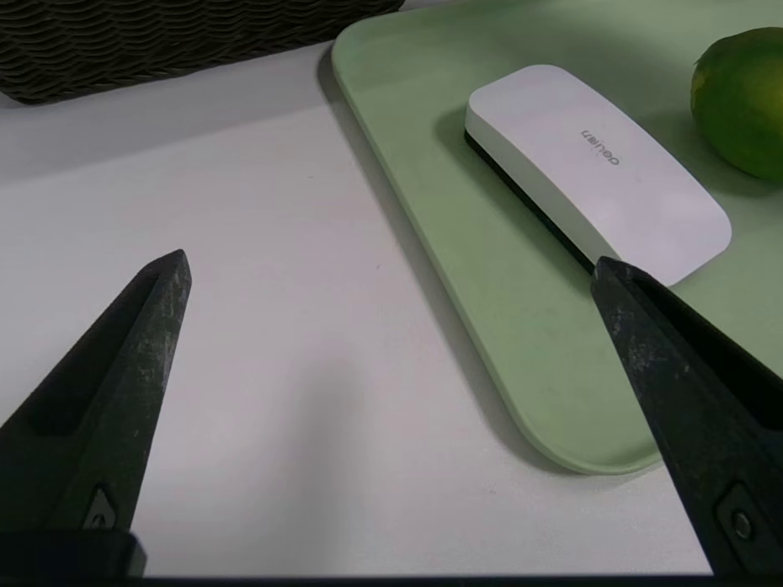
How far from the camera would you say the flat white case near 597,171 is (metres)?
That's 0.236 metres.
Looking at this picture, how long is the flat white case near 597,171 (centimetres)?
12.7 centimetres.
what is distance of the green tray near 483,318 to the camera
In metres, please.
Maybe 0.236 metres.
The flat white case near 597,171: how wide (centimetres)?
roughly 6.2 centimetres
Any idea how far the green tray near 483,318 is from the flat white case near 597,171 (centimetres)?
Straight line: 8.2 centimetres.
